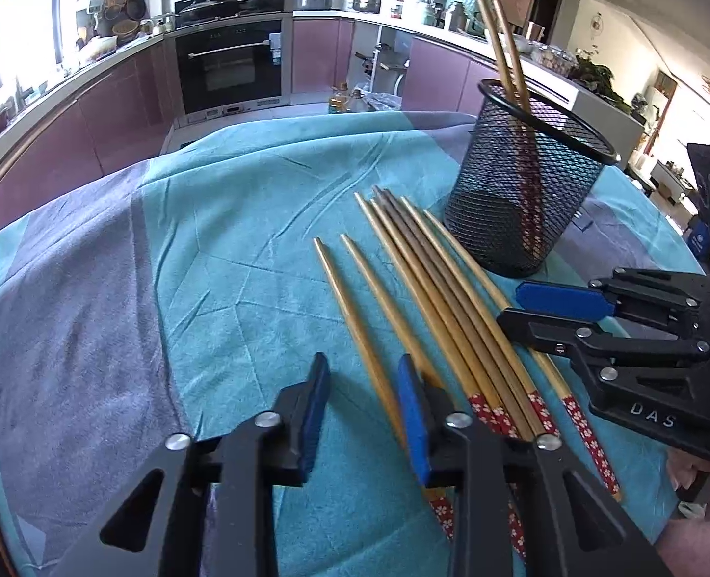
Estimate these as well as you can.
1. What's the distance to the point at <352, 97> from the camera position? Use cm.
approx. 149.1cm
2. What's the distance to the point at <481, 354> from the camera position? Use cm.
approx. 13.4cm
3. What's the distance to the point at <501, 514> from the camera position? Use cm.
approx. 4.2cm
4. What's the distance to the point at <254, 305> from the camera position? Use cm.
approx. 14.3cm
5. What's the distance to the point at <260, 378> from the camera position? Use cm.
approx. 12.2cm
